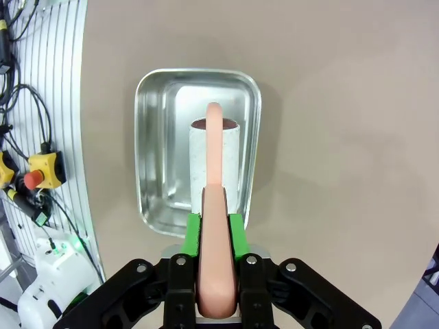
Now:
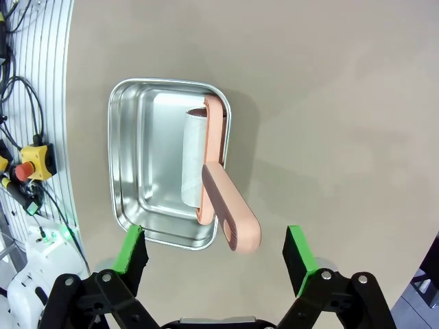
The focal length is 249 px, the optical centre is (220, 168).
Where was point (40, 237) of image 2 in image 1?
[49, 249]
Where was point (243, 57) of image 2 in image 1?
[265, 49]
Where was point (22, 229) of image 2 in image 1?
[29, 242]
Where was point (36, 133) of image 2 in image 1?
[44, 141]
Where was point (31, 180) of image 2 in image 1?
[39, 190]
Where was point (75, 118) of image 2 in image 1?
[92, 118]
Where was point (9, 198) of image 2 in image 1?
[15, 210]
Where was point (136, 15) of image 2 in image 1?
[155, 12]
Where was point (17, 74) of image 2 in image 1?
[22, 82]
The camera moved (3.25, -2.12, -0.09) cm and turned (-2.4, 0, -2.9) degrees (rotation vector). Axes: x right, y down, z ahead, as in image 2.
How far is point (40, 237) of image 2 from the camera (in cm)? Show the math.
In image 1: (49, 249)
Lens distortion: too large to triangulate
Depth: about 58.0 cm
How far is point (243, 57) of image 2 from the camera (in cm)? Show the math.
In image 1: (265, 49)
Lens distortion: too large to triangulate
Depth: about 25.2 cm
